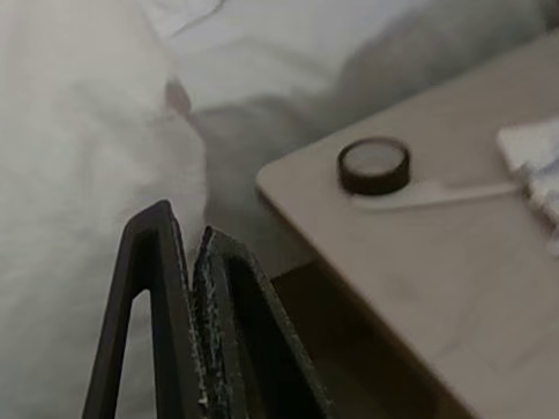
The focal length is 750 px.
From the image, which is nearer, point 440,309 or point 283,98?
point 440,309

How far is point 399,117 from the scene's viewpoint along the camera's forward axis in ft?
2.165

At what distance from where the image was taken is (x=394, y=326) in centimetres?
49.7

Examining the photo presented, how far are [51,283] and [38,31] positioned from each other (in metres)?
0.203

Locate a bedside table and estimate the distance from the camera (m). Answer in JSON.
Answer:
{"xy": [502, 302], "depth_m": 0.505}

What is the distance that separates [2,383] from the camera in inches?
19.99

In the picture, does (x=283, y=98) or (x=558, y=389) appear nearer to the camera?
(x=558, y=389)

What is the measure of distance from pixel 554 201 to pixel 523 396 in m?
0.155

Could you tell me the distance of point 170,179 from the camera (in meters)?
0.568

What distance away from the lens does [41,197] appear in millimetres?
522

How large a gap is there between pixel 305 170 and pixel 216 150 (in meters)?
0.077

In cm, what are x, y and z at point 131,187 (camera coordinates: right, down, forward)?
(-11.0, -1.7, 55.0)

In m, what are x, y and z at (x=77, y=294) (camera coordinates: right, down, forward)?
(-0.147, 0.062, 0.530)

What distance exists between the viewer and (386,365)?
105.9 cm

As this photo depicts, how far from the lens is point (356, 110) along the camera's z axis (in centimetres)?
69.4

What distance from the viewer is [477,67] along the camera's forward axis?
73.3cm

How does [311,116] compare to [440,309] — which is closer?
[440,309]

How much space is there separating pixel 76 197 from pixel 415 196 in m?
0.249
